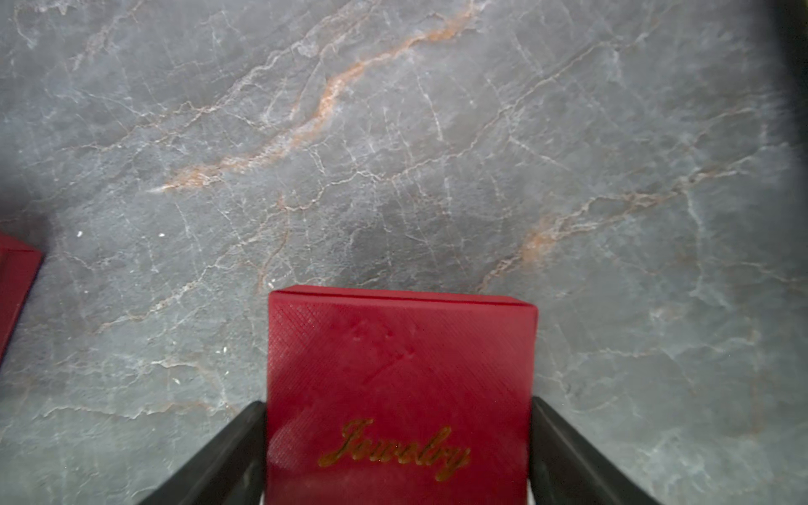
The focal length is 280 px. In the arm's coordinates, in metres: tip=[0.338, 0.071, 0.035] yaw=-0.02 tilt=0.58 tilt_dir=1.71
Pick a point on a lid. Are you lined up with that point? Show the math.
Lid: pixel (400, 372)
Spot straight below the gripper: (397, 412)
Error right in the image ~ 0.002 m
Error up in the image ~ 0.016 m
Image right, in the arm's axes = (cos(yaw), sin(yaw)) = (cos(-0.02), sin(-0.02)) = (1.000, -0.020)
Image up, in the arm's axes = (-sin(yaw), cos(yaw)) = (0.020, 1.000)
Move = error right * image right + error up * image up = 0.002 * (1.000, -0.020) + 0.016 * (0.020, 1.000) = (0.002, 0.016) m
Goal = tip + move = (0.338, 0.071) + (0.002, 0.016) = (0.340, 0.087) m
Distance to move = sqrt(0.002**2 + 0.016**2) = 0.016 m
Lined up (within 0.02 m)? 0.016 < 0.02, so yes
